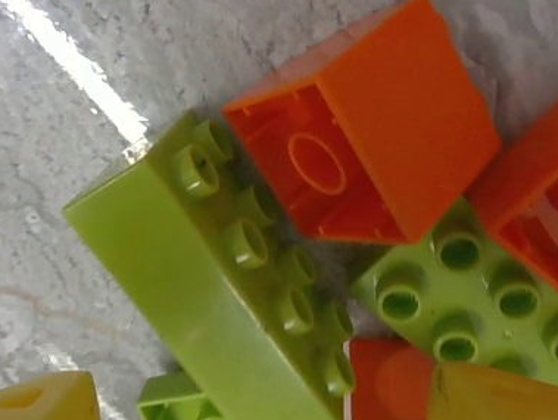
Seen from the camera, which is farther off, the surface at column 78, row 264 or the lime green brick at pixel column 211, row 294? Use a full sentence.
Seen from the camera, of the surface at column 78, row 264 and the lime green brick at pixel column 211, row 294 the further one is the surface at column 78, row 264.
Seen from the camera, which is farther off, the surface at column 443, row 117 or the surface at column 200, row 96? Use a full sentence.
Seen from the camera, of the surface at column 443, row 117 and the surface at column 200, row 96 the further one is the surface at column 200, row 96.
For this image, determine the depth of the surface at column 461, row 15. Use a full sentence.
The surface at column 461, row 15 is at a depth of 11 cm.
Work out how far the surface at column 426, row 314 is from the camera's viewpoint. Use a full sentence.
The camera sees the surface at column 426, row 314 at a depth of 12 cm.
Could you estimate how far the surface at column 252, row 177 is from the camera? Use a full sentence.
Along the camera's viewing axis, the surface at column 252, row 177 is 12 cm out.
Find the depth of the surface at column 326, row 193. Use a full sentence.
Judging by eye, the surface at column 326, row 193 is 11 cm from the camera.
